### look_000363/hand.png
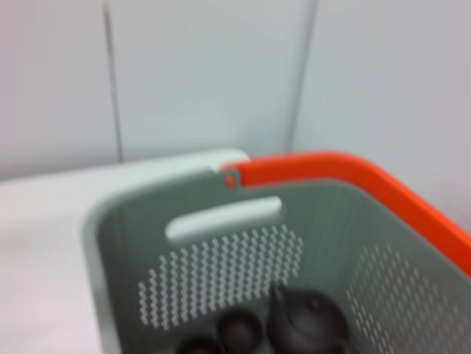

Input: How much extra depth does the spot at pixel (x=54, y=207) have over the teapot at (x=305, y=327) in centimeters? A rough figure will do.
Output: 16
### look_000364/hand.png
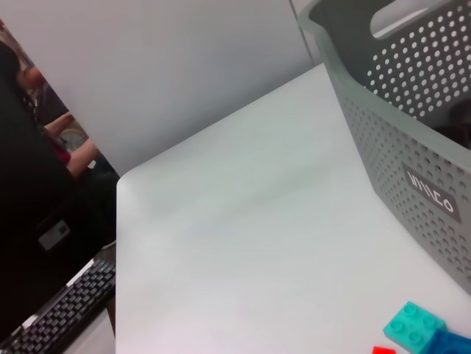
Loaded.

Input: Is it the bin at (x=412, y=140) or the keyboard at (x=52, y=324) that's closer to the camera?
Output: bin
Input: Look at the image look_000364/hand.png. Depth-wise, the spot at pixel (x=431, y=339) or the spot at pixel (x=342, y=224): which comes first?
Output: spot at pixel (x=431, y=339)
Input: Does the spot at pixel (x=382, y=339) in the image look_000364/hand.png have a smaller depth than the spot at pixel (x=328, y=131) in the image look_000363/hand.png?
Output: yes
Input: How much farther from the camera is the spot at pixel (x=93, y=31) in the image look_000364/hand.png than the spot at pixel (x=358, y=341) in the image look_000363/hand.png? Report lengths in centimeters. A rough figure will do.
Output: 21
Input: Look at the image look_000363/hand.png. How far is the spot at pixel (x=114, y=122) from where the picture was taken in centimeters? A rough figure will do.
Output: 68
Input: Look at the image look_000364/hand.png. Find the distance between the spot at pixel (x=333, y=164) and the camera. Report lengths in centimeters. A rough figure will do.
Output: 52
